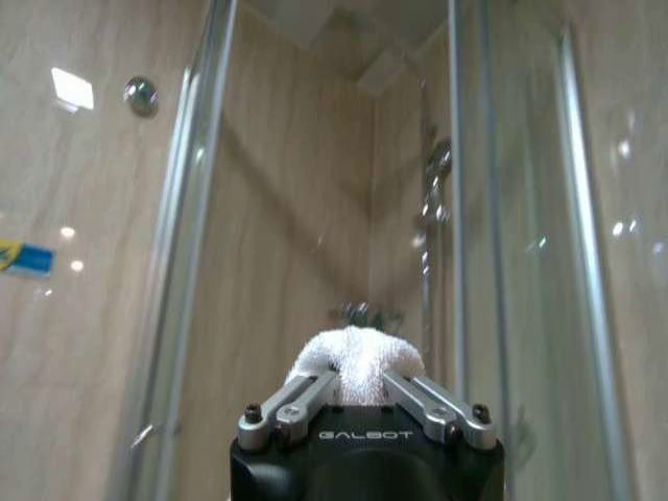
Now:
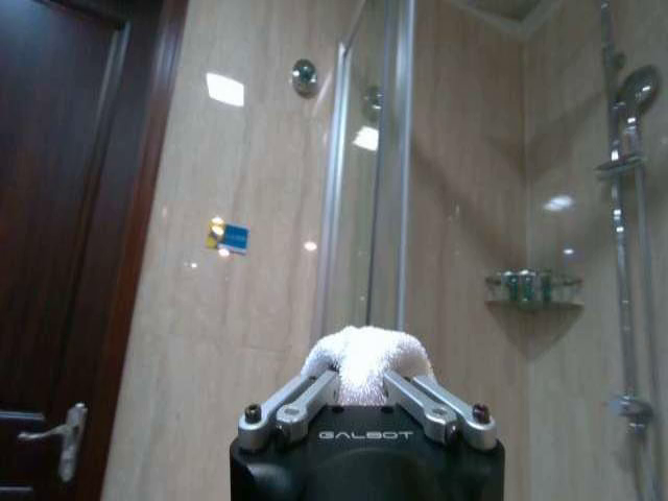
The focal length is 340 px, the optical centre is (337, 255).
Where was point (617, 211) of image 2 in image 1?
[424, 255]
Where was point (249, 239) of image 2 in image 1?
[55, 262]
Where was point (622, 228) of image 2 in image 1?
[427, 269]
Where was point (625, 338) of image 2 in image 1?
[426, 366]
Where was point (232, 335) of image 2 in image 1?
[18, 372]
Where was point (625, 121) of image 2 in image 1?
[432, 183]
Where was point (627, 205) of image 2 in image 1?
[432, 250]
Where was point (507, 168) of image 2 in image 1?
[355, 209]
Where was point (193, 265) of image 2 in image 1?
out of view
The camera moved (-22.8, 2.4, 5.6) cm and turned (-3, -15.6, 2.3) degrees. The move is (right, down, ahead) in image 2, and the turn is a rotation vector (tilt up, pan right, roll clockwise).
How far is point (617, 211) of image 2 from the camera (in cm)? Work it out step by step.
In image 1: (424, 255)
Lens distortion: small, but non-square pixels can throw off triangulation
Depth by eye ≈ 106.0 cm
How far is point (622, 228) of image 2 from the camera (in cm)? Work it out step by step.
In image 1: (427, 269)
Lens distortion: small
With the camera's turn undone = (427, 269) rotated by (3, 15.6, -2.3) degrees = (537, 246)
Parallax in x = 537 − 622 = -85 px
Pixels from centre = 537 − 337 = 200 px
Depth = (focal length × move right − pixels from centre × move ahead) ÷ parallax = (340 × (-22.8) − 200 × 5.6) ÷ (-85) = (-7752 − 1120) ÷ (-85) = -8872 ÷ (-85) = 104.4 cm
